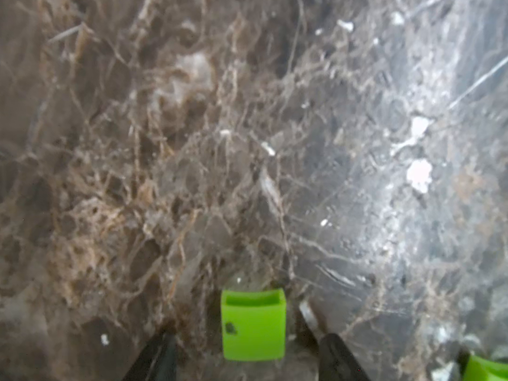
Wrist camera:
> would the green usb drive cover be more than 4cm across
no
